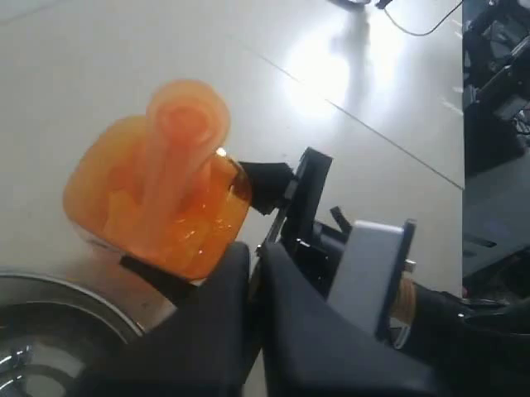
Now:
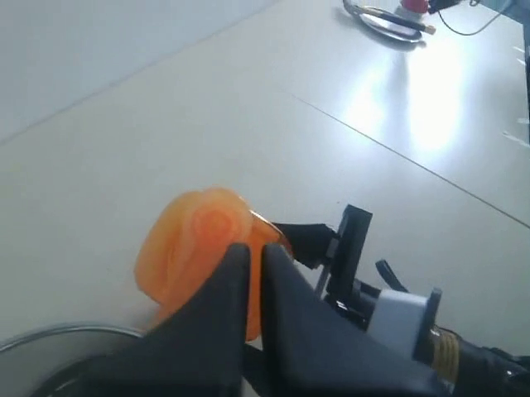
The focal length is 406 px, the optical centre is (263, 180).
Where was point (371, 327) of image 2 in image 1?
[339, 267]
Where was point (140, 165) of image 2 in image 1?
[66, 103]
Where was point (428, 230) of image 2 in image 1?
[369, 186]
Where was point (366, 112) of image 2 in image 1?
[314, 67]
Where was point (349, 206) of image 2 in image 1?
[308, 149]
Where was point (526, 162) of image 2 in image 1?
[458, 128]
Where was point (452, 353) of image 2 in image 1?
[409, 296]
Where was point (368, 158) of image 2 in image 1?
[314, 113]
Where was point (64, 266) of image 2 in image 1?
out of view
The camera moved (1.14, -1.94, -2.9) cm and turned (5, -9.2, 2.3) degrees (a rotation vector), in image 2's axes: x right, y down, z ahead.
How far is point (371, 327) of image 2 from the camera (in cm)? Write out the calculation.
In image 1: (339, 267)
Lens distortion: small
Without the rotation = (339, 267) rotated by (-5, 9.2, -2.3) degrees = (416, 305)
Shift in x = 416 - 371 = 45 px
Pixels from centre = 416 - 263 = 153 px
Depth = (focal length * move right - pixels from centre * move ahead) / shift = (406 * 1.14 - 153 * (-2.9)) / 45 = (462.84 - (-443.7)) / 45 = 906.54 / 45 = 20.1 cm
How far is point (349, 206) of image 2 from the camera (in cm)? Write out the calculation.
In image 1: (308, 149)
Lens distortion: small
Without the rotation = (308, 149) rotated by (-5, 9.2, -2.3) degrees = (375, 181)
Shift in x = 375 - 349 = 26 px
Pixels from centre = 375 - 263 = 112 px
Depth = (focal length * move right - pixels from centre * move ahead) / shift = (406 * 1.14 - 112 * (-2.9)) / 26 = (462.84 - (-324.8)) / 26 = 787.64 / 26 = 30.3 cm
